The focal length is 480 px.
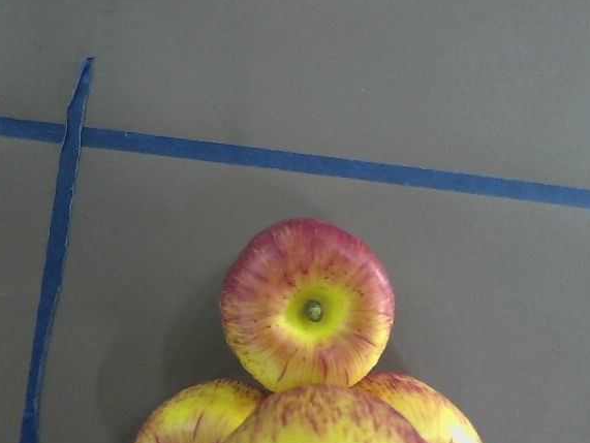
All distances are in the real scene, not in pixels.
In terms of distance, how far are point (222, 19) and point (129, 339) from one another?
0.165 metres

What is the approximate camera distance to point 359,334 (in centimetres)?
18.2

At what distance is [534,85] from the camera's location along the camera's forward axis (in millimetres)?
249

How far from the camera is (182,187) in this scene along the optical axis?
23.5 centimetres

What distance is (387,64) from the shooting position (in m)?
0.245

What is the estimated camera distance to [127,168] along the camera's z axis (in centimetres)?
23.5

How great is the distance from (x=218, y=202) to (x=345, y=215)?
63 millimetres

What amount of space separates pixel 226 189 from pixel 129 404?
114 millimetres

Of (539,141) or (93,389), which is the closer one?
(93,389)

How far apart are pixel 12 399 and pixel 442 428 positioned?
19.6 centimetres

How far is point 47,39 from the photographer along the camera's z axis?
237 millimetres

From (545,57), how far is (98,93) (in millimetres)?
228

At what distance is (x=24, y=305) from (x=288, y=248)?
5.49 inches

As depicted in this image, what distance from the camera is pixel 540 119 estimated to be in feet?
0.815

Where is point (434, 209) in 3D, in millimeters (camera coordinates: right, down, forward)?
(70, -6, 242)

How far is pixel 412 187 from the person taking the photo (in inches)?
9.52

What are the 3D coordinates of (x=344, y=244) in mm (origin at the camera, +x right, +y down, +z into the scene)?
(19, 9, 185)

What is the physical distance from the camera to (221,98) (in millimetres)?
239

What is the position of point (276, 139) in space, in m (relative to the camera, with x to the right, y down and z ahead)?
(-0.009, -0.041, 0.239)
